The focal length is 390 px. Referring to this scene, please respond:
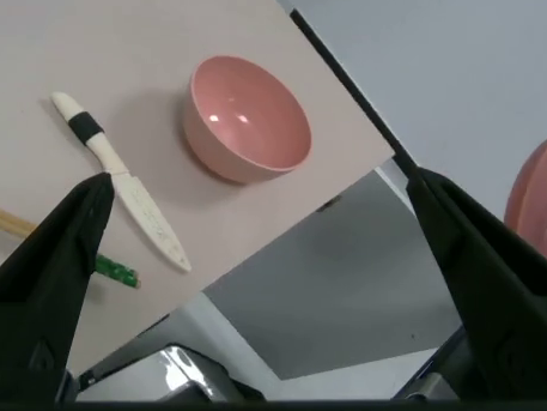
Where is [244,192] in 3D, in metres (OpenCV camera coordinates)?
(-0.034, -0.014, 0.439)

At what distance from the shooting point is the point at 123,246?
1.064 ft

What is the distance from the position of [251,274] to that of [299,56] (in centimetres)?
52.3

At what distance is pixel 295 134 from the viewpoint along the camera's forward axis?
46.2 cm

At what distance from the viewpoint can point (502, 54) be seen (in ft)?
3.558

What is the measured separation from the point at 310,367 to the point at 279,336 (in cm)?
11.5

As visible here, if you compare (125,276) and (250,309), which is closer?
(125,276)

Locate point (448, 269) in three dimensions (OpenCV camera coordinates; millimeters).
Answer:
(48, 18, 113)

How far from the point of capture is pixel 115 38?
451 millimetres

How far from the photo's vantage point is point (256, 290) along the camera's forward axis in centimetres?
98.7

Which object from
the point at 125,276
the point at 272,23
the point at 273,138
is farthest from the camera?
the point at 272,23

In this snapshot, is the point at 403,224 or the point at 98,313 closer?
the point at 98,313

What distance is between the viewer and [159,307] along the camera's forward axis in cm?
31.7

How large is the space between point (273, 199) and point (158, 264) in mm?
170

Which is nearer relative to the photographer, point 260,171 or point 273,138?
point 260,171

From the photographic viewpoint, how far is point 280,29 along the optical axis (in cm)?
69.8

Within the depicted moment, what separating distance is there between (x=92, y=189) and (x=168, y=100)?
0.361 metres

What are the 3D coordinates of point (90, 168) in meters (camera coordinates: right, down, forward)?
(-0.168, -0.034, 0.343)

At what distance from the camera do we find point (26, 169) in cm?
30.9

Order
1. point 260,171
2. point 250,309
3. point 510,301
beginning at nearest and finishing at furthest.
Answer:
point 510,301 < point 260,171 < point 250,309

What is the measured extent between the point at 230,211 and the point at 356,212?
384 millimetres

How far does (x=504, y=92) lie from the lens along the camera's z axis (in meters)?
1.130

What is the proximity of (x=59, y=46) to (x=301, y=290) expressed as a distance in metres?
0.693
